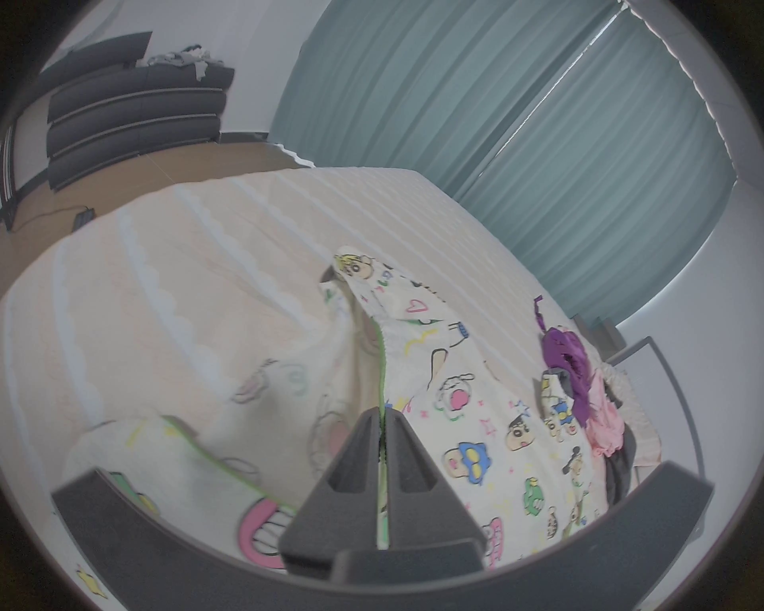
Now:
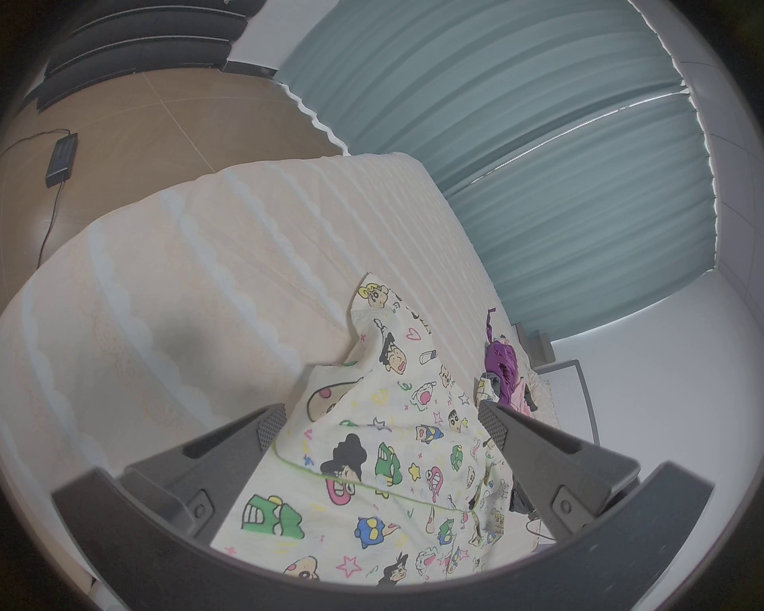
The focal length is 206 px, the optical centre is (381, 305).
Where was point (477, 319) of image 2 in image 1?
[521, 308]
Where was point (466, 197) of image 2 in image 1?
[477, 194]
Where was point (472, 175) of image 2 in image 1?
[475, 171]
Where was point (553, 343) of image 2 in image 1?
[618, 326]
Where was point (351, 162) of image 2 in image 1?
[323, 170]
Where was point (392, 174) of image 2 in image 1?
[378, 177]
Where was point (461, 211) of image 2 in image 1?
[477, 210]
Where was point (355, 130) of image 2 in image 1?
[352, 166]
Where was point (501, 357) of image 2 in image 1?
[564, 346]
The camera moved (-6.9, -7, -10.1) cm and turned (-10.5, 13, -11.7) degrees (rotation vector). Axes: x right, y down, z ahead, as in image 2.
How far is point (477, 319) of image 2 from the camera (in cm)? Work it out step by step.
Same point in image 1: (521, 308)
Lens distortion: too large to triangulate
Depth by eye ≈ 64.0 cm
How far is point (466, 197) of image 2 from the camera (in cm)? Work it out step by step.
Same point in image 1: (477, 194)
Lens distortion: too large to triangulate
Depth by eye ≈ 122.3 cm
